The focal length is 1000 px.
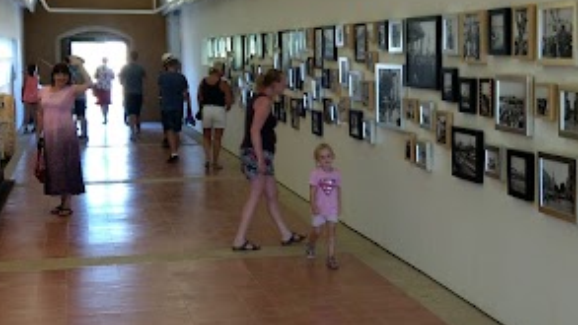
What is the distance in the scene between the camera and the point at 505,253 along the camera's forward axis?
7.75 meters

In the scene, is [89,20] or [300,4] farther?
[89,20]

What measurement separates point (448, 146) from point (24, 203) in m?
8.16

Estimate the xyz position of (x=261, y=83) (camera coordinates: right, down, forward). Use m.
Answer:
(-0.29, -0.84, 10.67)

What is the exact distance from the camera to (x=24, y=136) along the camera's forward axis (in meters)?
27.0

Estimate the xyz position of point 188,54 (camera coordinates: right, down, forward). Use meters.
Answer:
(-3.06, -3.34, 31.11)

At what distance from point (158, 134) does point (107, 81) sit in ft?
13.7

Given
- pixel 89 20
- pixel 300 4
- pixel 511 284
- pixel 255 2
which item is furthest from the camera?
pixel 89 20

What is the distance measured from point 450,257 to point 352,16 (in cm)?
413

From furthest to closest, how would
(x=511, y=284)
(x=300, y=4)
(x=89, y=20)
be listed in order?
(x=89, y=20), (x=300, y=4), (x=511, y=284)

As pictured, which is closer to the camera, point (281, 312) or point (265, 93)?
point (281, 312)

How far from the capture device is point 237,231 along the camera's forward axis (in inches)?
468

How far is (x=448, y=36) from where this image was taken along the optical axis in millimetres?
8720

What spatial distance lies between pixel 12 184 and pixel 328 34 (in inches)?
261

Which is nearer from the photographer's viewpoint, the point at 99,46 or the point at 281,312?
the point at 281,312

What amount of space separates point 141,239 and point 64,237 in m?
0.97

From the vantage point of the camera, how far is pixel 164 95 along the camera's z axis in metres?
20.9

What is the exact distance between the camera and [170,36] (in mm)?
35164

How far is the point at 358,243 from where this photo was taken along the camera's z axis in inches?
453

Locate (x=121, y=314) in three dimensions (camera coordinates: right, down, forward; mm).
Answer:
(-1397, 1277, 8655)

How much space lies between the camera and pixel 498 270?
26.0 ft

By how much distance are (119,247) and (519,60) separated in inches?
233

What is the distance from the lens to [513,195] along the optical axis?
7506 mm
